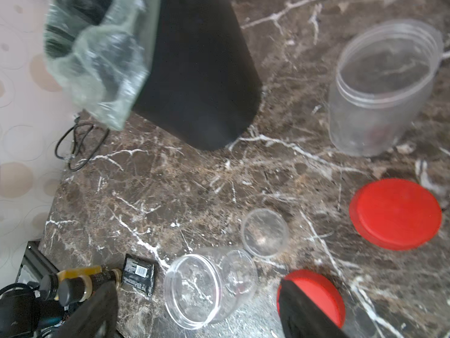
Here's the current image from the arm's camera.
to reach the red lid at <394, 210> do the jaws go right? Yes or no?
Yes
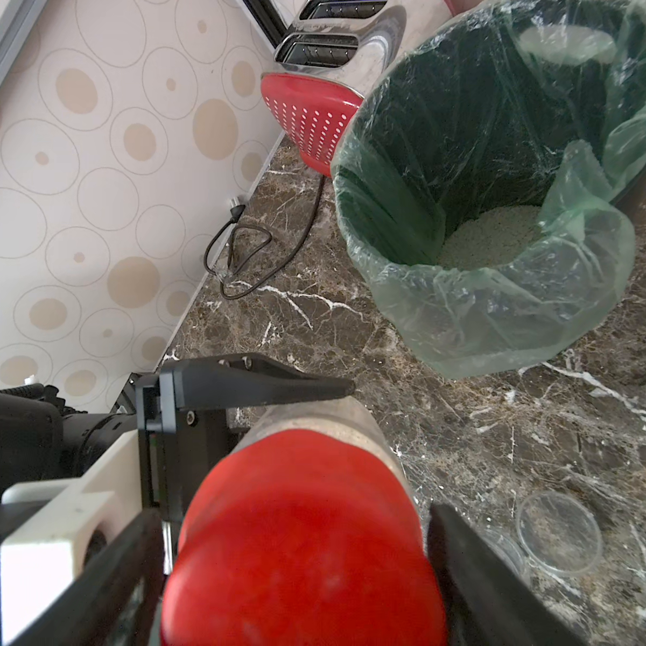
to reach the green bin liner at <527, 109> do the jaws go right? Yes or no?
Yes
